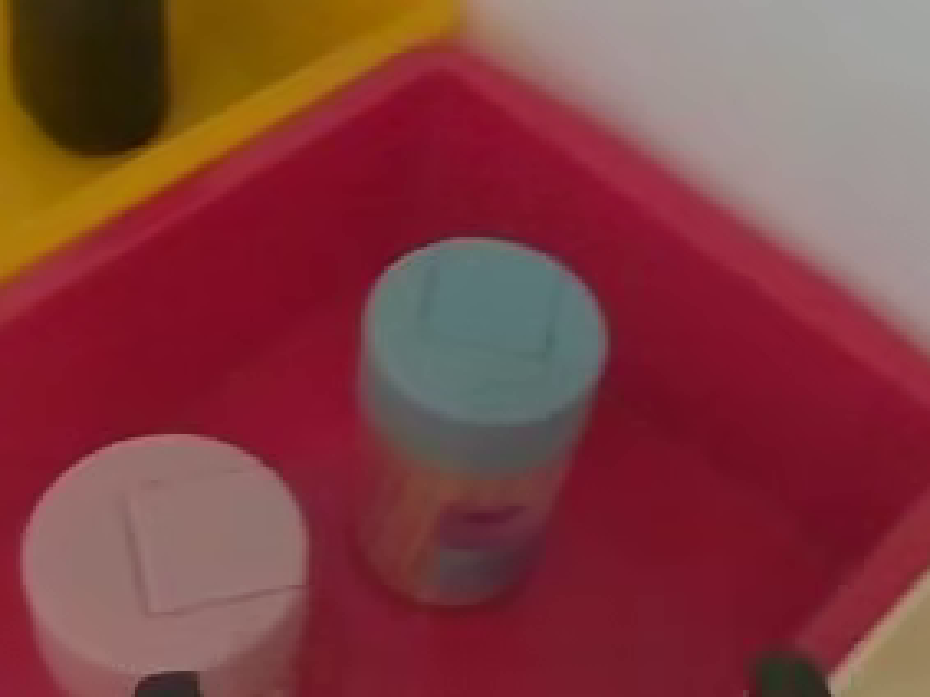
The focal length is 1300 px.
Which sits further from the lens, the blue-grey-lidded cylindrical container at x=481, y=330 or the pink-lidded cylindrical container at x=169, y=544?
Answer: Probably the blue-grey-lidded cylindrical container.
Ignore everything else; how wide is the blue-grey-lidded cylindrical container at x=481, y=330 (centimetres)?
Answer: Approximately 4.5 centimetres.
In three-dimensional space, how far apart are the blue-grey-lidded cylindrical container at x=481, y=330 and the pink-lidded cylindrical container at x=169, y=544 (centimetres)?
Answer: Just about 7.7 centimetres.
